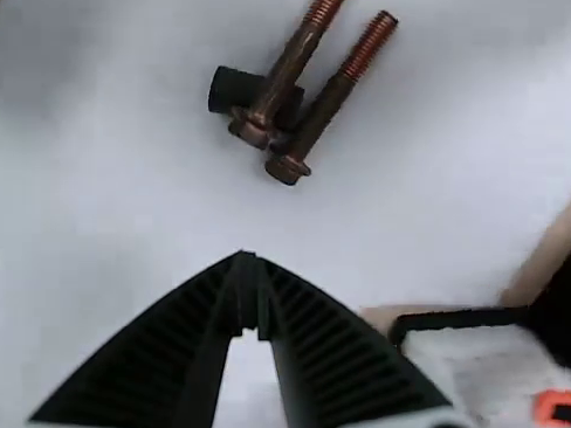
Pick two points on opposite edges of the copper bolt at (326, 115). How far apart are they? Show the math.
True size ~ 7.2 cm
Edge pixels: (279, 180), (397, 21)
Apparent size = sqrt((397 - 279)**2 + (180 - 21)**2) = 198 px
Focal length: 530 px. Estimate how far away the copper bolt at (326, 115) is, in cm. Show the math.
Depth = focal length * true size / apparent size = 530 * 7.2 / 198 = 19.3 cm
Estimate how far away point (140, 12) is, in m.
0.201
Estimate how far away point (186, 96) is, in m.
0.210
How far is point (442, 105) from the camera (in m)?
0.205
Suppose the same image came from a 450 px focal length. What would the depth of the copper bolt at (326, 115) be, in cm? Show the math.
Depth = focal length * true size / apparent size = 450 * 7.2 / 198 = 16.4 cm
